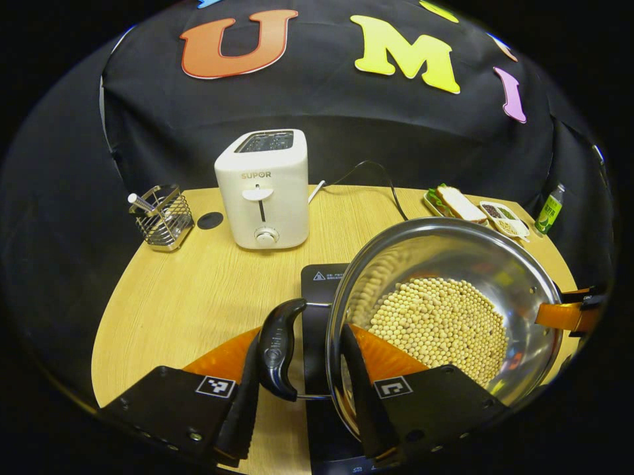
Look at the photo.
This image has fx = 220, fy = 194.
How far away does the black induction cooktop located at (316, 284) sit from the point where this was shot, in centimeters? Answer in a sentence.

The black induction cooktop located at (316, 284) lies at roughly 21.3 cm from the camera.

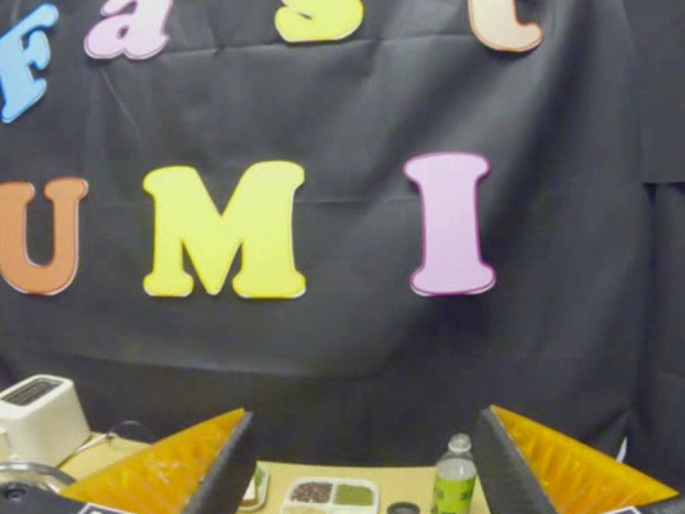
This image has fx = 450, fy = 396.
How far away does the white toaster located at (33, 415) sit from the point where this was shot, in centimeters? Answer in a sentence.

The white toaster located at (33, 415) lies at roughly 63.0 cm from the camera.

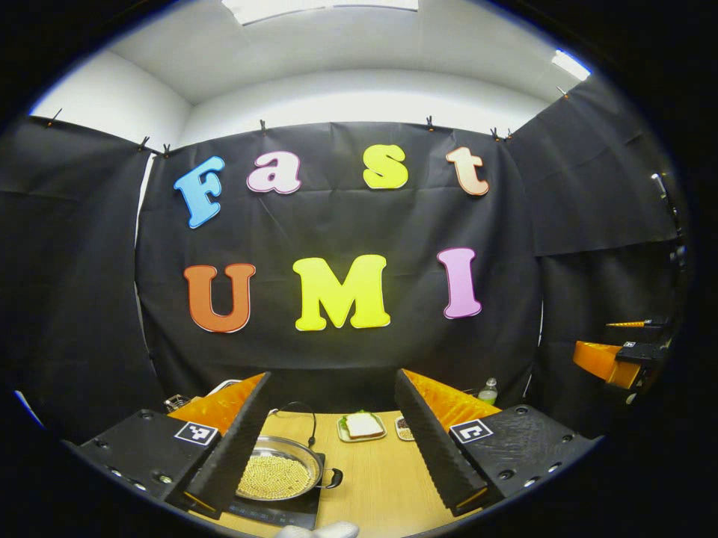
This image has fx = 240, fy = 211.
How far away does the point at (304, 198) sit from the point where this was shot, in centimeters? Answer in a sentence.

The point at (304, 198) lies at roughly 84.7 cm from the camera.

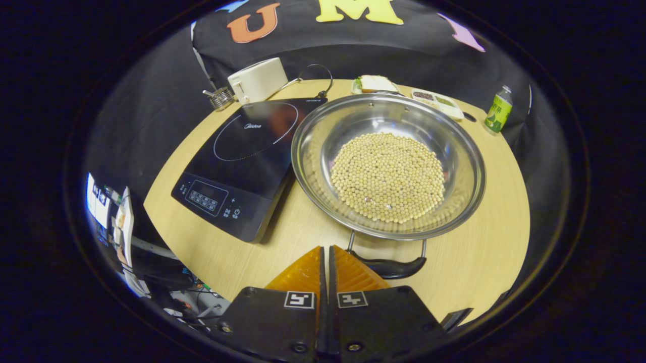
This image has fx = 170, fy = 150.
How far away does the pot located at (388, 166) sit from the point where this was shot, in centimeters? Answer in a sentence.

The pot located at (388, 166) lies at roughly 23.7 cm from the camera.

